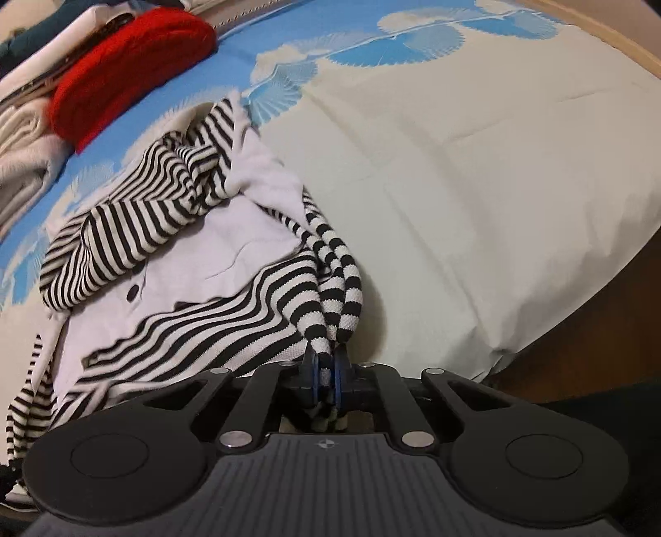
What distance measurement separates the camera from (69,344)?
281 millimetres

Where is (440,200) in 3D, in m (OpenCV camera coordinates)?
(0.095, -0.066, 0.247)

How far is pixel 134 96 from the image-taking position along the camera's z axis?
687 mm

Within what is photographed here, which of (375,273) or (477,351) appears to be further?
(375,273)

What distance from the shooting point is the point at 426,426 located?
6.1cm

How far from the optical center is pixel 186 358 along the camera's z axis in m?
0.215

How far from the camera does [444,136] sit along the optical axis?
28.3cm

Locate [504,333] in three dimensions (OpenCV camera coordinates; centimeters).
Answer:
(12.0, 3.8, 18.5)

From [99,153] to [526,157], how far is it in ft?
2.948

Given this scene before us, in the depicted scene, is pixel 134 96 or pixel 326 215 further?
pixel 134 96

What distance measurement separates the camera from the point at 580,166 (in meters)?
0.224

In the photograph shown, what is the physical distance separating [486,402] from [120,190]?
455 millimetres

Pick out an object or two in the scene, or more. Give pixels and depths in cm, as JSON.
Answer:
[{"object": "sheet", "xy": [475, 186], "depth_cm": 24.4}]

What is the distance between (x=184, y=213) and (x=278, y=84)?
30.6cm

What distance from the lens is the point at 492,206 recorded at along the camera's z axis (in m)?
0.230

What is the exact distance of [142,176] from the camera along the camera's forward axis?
13.23 inches

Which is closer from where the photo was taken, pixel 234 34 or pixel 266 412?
pixel 266 412

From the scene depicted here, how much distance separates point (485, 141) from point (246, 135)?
0.271m
